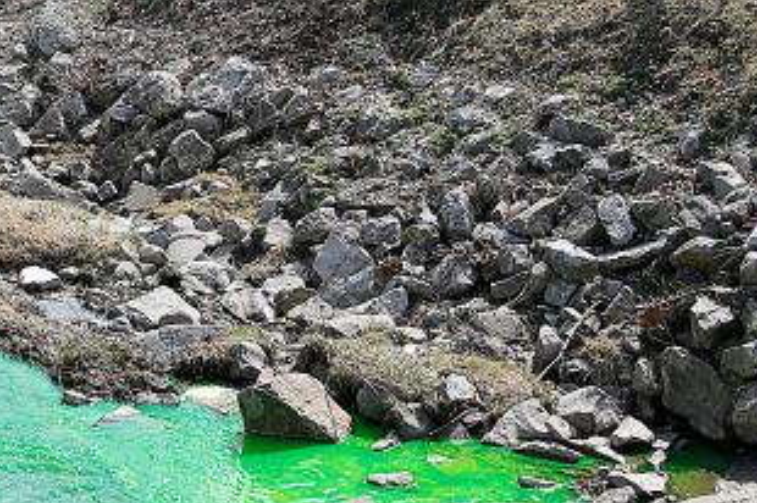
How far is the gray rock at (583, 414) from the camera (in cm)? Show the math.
Edges: (553, 412), (622, 412)
Real size ≈ 37.6 cm
Size in the image = 622 - 553 = 69 px
Focal length ≈ 2010 px
Distance from the camera = focal length * real size / size in the image = 2010 * 37.6 / 69 = 1095.3 cm
